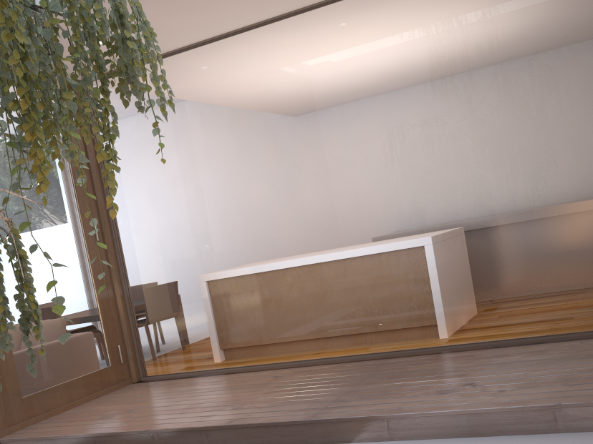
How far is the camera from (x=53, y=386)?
4757 millimetres

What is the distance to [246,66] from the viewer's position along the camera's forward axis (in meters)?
4.55

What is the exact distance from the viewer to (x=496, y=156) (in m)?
3.61

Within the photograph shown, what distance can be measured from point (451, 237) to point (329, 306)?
1049 millimetres

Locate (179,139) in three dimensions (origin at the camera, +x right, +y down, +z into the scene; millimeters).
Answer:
(-856, -616, 4919)

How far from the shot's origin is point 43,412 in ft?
15.3

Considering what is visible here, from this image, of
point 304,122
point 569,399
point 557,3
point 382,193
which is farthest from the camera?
point 304,122

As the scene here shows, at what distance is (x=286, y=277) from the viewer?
451 cm

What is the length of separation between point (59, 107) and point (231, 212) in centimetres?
289

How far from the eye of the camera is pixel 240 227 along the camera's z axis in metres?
4.68

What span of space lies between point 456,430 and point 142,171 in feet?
11.1

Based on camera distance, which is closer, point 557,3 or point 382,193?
point 557,3

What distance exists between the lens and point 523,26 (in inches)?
137

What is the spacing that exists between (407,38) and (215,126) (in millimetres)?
1604

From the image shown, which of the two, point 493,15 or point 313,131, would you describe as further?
point 313,131

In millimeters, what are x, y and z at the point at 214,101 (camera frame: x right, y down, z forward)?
(-585, -876, 4720)

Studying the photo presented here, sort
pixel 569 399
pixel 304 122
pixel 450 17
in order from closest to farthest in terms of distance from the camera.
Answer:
1. pixel 569 399
2. pixel 450 17
3. pixel 304 122

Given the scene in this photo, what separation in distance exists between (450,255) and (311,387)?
3.93 feet

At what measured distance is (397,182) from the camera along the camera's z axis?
157 inches

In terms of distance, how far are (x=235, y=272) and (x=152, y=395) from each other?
1.03 metres

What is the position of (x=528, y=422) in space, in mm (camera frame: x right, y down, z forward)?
(1037, 901, 2512)

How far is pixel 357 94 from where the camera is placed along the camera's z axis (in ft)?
13.5

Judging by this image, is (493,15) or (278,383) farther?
(278,383)
